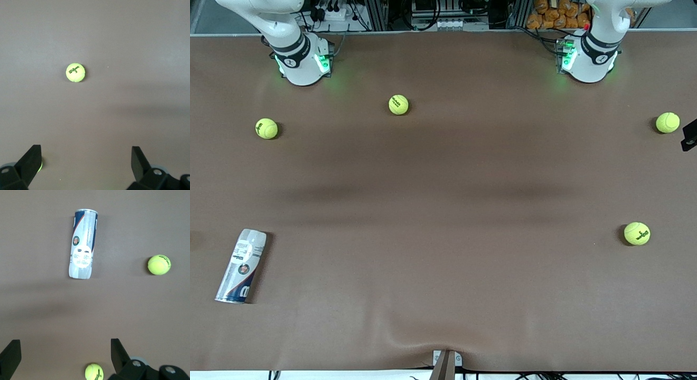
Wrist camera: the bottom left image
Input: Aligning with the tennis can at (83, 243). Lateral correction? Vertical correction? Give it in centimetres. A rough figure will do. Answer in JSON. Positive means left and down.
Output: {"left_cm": -4, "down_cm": -15}
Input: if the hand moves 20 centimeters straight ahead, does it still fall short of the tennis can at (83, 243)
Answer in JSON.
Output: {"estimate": true}
